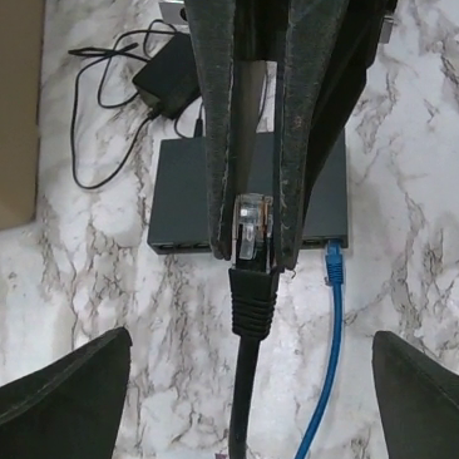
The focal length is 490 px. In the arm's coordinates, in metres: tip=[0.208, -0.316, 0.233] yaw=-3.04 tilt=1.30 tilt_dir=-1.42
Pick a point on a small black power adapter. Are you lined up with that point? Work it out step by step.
Small black power adapter: pixel (166, 83)
Going straight down, the gripper lands at: (250, 342)
Offset right in the image: about -0.120 m
Offset up in the image: about 0.300 m
Image right, in the arm's axes = (cos(yaw), sin(yaw)) = (cos(-3.04), sin(-3.04)) = (-0.995, -0.101)
Image up, in the arm's axes = (-sin(yaw), cos(yaw)) = (0.101, -0.995)
Move = offset right * image right + offset up * image up = -0.120 * (-0.995, -0.101) + 0.300 * (0.101, -0.995) = (0.150, -0.286) m
Target = tip + move = (0.208, -0.316) + (0.150, -0.286) = (0.358, -0.602) m
Distance to move = sqrt(0.150^2 + (-0.286)^2) = 0.323 m
Lined up (within 0.02 m)? 0.323 >= 0.02, so no
